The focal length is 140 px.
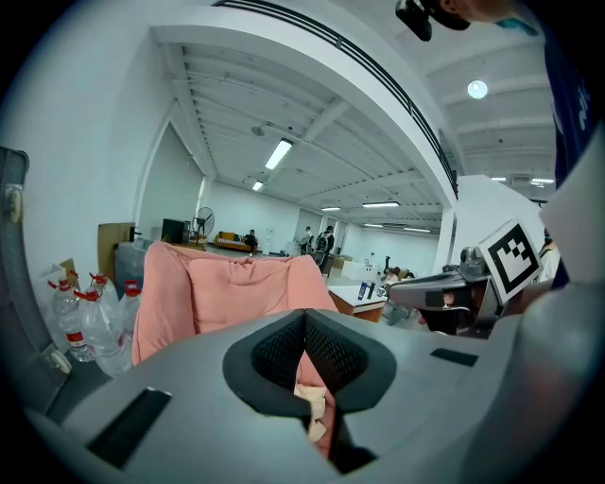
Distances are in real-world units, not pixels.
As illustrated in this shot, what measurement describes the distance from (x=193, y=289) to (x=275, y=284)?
29.1 centimetres

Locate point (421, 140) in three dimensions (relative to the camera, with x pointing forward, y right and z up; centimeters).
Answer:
(146.8, 172.2, 147.2)

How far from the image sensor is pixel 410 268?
15.378 ft

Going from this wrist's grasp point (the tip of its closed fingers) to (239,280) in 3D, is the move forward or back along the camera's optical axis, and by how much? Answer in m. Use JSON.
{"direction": "forward", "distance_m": 0.340}

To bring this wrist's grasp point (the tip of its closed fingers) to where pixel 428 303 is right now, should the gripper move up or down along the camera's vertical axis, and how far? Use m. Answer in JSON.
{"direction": "down", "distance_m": 0.022}

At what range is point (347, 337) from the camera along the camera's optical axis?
7.0cm

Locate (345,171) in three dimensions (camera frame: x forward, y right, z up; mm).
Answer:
(3190, 1025, 1684)

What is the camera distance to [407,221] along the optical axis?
15.575ft

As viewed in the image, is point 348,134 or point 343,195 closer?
point 348,134

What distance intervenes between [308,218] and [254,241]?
2.437 metres

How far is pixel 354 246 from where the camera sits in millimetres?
5946

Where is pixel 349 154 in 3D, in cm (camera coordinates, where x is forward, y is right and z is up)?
(250.7, 91.2, 171.3)

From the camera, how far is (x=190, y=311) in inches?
13.03

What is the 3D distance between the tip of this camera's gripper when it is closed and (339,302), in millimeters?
1462

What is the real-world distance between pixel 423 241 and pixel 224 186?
794.5 centimetres

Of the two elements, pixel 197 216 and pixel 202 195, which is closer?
pixel 197 216

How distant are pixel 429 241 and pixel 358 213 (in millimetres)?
3016

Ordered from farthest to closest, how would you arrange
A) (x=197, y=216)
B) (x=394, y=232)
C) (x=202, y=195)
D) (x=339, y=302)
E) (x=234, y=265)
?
(x=394, y=232) > (x=202, y=195) > (x=197, y=216) > (x=339, y=302) > (x=234, y=265)

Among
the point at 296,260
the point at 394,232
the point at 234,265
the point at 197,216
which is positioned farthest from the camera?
the point at 394,232

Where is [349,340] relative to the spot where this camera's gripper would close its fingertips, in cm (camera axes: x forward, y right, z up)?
(-4.2, 1.8, -0.2)

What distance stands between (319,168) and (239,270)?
352.3 centimetres

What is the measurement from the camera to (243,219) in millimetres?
5313

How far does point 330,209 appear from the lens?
552.5 cm

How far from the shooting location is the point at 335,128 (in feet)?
6.142

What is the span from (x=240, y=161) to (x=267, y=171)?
873 millimetres

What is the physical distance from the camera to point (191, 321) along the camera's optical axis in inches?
12.62

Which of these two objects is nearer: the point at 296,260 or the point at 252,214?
the point at 296,260
